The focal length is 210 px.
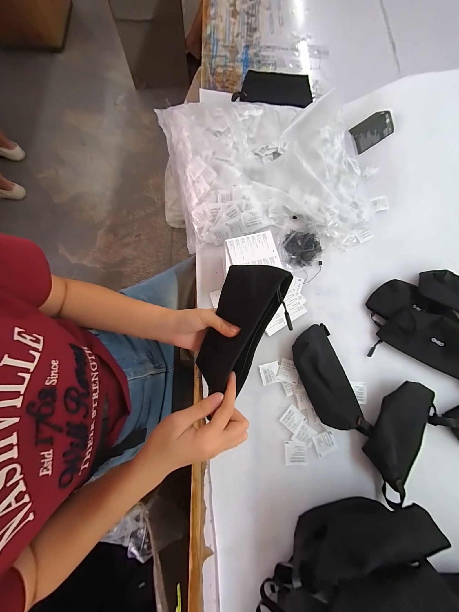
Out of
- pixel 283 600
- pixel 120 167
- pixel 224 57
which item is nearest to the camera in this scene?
pixel 283 600

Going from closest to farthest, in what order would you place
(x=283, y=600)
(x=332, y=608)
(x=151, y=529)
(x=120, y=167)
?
(x=332, y=608)
(x=283, y=600)
(x=151, y=529)
(x=120, y=167)

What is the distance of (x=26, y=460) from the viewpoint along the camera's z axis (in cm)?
19.6

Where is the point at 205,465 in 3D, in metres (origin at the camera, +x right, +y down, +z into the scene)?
(-0.045, 0.292, 0.388)

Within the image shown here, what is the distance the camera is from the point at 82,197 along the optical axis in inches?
54.25

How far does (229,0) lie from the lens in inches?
27.30

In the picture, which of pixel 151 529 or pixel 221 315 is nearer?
pixel 221 315

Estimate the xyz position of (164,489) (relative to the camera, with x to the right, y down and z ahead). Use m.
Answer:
(-0.173, 0.491, 0.566)

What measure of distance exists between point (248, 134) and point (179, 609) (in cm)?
100.8

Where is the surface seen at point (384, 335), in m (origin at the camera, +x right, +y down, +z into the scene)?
(0.323, 0.062, 0.440)

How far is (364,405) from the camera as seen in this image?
0.42 meters

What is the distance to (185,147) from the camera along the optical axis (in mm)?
466

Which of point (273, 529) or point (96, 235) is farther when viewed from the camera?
point (96, 235)

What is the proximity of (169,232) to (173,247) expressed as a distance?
0.09 m

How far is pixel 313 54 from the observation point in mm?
672

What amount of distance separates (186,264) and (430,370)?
1.938ft

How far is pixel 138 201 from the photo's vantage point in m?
1.35

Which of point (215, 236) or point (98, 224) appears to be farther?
point (98, 224)

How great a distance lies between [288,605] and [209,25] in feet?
4.48

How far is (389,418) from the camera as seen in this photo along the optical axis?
1.284 feet

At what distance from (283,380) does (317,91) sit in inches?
33.53

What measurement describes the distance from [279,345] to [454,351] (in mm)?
350

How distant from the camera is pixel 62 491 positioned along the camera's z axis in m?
0.23
